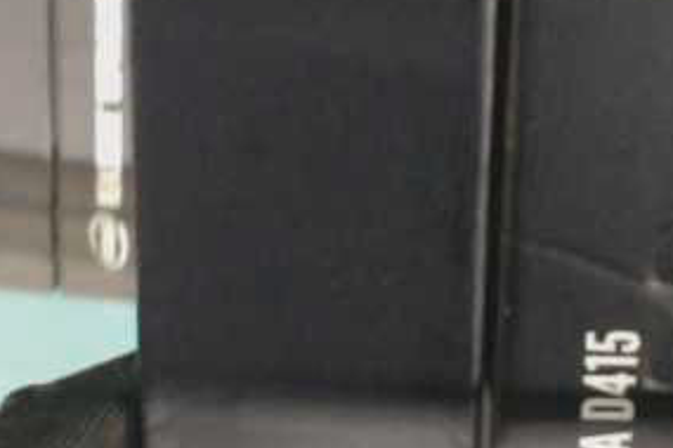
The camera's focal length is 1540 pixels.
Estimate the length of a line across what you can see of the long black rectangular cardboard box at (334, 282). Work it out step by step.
Actual span: about 2.7 cm
Opposite edges: (142, 282), (482, 282)
Span in pixels = 482 - 142 = 340 px
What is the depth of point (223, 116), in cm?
11.4
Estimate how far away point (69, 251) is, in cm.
31.9
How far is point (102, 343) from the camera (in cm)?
34.5
